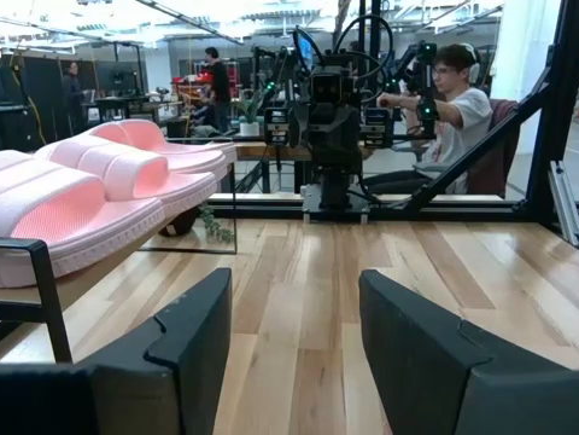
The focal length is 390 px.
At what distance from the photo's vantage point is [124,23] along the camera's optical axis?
15.012 feet

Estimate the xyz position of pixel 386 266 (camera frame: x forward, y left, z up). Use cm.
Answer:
(57.1, -13.8, -7.0)

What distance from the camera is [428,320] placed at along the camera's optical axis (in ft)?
0.25

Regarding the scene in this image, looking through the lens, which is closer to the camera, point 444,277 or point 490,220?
point 444,277

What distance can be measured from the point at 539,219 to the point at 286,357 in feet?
1.92

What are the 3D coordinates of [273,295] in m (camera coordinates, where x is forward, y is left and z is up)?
(0.496, 0.022, -0.099)

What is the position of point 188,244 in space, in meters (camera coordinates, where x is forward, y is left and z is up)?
(0.662, 0.174, -0.047)

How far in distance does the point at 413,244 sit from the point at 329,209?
177mm

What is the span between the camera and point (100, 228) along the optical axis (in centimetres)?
22.9

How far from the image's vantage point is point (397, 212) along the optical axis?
2.491 ft

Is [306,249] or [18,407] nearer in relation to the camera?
[18,407]

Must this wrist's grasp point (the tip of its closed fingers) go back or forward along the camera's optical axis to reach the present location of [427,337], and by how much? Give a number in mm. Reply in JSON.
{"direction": "back", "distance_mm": 40}

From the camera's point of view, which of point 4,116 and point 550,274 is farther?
point 4,116

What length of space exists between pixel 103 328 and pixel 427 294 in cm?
38.8

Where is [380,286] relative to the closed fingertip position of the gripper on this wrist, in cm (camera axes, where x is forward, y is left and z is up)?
(-1.6, -1.8, 0.4)

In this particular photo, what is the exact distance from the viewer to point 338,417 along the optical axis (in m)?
0.31

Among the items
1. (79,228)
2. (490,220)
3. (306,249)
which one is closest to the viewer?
(79,228)

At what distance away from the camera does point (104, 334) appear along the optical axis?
41.7 centimetres

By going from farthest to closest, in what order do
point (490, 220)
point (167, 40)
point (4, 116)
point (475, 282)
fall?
point (167, 40) > point (4, 116) > point (490, 220) > point (475, 282)

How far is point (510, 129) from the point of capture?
27.44 inches

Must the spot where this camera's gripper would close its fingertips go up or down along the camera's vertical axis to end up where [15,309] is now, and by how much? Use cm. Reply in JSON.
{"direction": "down", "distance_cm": 2.9}

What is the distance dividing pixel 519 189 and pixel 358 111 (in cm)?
45.8

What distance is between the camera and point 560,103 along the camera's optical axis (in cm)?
66.7

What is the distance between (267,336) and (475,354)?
0.37 m

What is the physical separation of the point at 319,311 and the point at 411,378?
391 mm

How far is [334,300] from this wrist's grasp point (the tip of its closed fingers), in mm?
385

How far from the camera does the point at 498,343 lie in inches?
2.65
